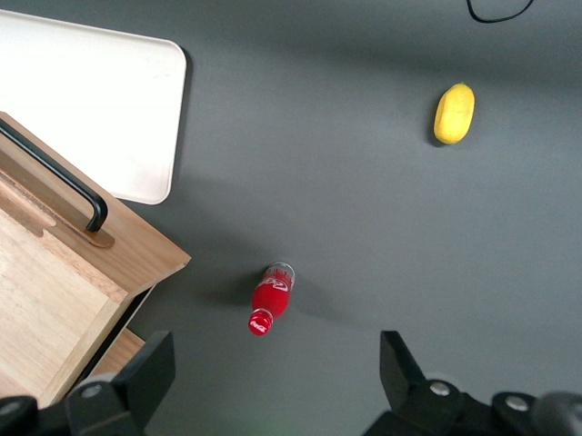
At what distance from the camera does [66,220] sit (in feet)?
1.07

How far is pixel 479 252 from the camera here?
583mm

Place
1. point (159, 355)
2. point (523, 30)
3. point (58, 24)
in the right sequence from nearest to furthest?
point (159, 355) < point (523, 30) < point (58, 24)

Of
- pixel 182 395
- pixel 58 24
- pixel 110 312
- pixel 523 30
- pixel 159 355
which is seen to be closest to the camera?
pixel 159 355

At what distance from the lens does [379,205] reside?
58.2 cm

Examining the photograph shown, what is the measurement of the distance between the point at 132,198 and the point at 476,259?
23.50 inches

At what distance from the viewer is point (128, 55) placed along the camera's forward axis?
0.57 meters

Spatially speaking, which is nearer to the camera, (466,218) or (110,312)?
(110,312)

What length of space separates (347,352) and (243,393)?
21.6 cm

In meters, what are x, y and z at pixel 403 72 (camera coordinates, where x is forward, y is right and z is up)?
(0.543, 0.168, 0.228)

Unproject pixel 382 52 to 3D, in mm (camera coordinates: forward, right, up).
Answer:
(540, 135, 258)

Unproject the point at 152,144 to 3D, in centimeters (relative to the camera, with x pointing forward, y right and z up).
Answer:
(59.1, -24.2, 12.5)

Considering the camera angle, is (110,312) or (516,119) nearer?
(110,312)

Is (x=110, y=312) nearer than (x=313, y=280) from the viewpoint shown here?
Yes

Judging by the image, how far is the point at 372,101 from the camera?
55.4 centimetres

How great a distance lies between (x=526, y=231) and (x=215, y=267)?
0.53 m

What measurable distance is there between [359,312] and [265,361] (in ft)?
0.64

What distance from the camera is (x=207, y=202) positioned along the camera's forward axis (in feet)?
1.98

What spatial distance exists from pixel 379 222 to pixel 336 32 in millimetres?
310

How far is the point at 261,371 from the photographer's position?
0.65 m

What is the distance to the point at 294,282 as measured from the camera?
0.61m

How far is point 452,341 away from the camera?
0.61m

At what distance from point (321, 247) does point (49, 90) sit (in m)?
0.53
